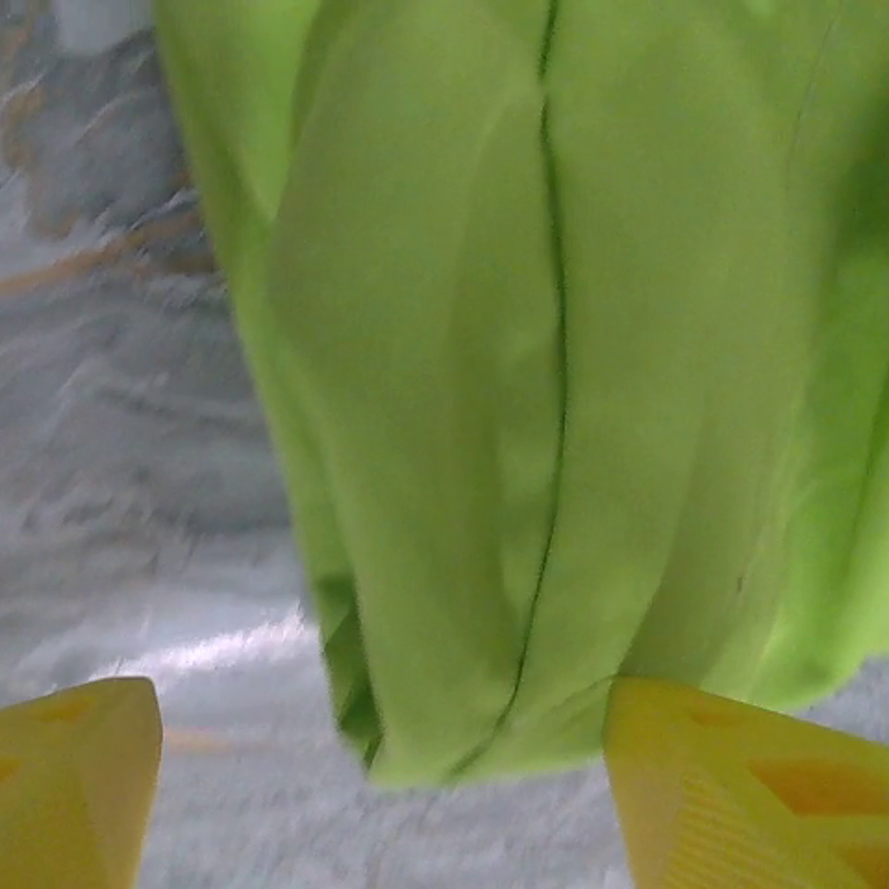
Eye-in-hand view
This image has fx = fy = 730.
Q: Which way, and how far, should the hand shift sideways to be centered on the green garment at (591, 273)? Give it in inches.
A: 0.9 inches to the right
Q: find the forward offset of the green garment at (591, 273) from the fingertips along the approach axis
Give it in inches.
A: 0.3 inches
